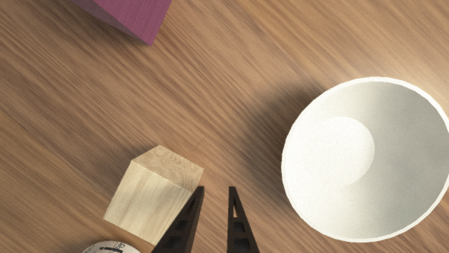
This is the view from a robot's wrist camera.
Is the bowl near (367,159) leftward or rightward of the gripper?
In the photo, the bowl is found to the right of the gripper.

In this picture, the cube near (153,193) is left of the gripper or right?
To grasp the cube near (153,193), the jaws have to slide left.

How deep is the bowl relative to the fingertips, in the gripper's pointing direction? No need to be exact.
Projected onto the approach axis, the distance from the fingertips to the bowl comes to 5 centimeters.

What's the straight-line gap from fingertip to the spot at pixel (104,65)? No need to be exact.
The spot at pixel (104,65) sits 15 centimeters from the gripper's fingertips.

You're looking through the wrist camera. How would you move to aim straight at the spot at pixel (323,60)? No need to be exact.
The end effector points straight at the spot at pixel (323,60) after shifting 9 centimeters to the right and 9 centimeters up.

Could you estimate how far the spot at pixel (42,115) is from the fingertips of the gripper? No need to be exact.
Measured from the fingertips, the spot at pixel (42,115) is 19 centimeters away.

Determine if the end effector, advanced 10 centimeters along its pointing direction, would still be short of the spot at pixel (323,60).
no

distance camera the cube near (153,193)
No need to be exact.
In camera coordinates, the cube near (153,193) has a depth of 11 centimeters.

